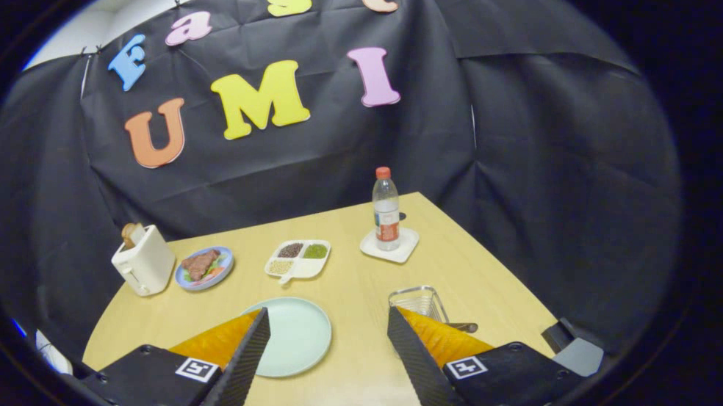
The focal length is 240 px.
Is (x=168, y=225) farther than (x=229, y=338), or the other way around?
(x=168, y=225)

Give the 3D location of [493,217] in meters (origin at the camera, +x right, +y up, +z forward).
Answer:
(0.619, -0.072, 0.980)

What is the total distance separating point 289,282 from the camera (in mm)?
502

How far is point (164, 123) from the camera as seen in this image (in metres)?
0.656

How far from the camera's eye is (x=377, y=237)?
0.578 metres

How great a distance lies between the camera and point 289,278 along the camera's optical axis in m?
0.497

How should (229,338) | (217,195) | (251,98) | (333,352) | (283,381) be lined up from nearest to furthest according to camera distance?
(229,338) → (283,381) → (333,352) → (251,98) → (217,195)

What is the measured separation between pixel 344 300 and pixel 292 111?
776mm

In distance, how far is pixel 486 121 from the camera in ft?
2.791

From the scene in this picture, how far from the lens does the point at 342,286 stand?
1.570 feet

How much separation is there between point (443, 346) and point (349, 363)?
29.4cm

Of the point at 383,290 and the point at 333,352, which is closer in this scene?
the point at 333,352

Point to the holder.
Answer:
[419,302]

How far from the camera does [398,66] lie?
0.832m

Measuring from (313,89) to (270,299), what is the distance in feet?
2.756

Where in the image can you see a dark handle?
(461,326)

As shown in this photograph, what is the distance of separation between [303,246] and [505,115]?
92.3 cm

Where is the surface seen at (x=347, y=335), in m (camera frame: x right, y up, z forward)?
(-0.017, -0.261, 0.349)

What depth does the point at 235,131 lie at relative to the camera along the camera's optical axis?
781 mm
